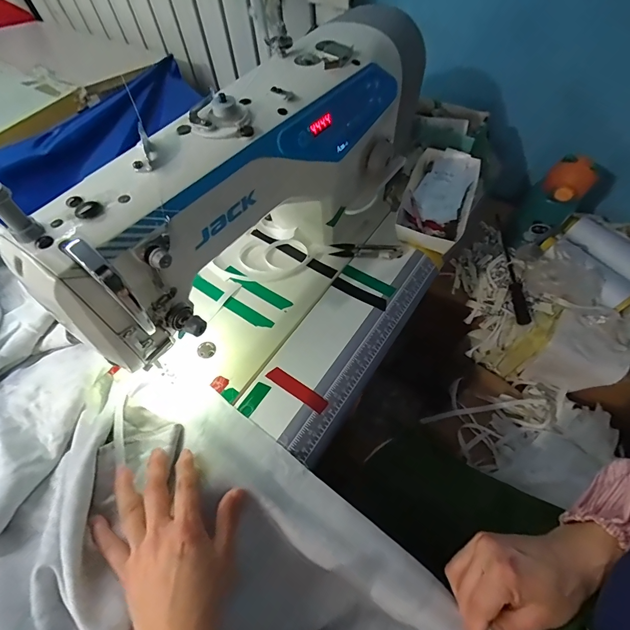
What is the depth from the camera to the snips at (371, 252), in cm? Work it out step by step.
Edges: (329, 247), (404, 250)
Physical size parallel to the image plane: about 10.8 cm
Size in pixels = sqrt((404 - 329)^2 + (250 - 247)^2) = 75 px
Focal length: about 350 px
Depth = focal length * physical size / size in pixels = 350 * 10.8 / 75 = 50.4 cm
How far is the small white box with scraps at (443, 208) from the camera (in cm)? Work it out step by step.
Edges: (461, 151), (421, 248)
Physical size parallel to the image plane: about 16.2 cm
Size in pixels = sqrt((461 - 421)^2 + (248 - 151)^2) = 105 px
Depth = focal length * physical size / size in pixels = 350 * 16.2 / 105 = 54.0 cm
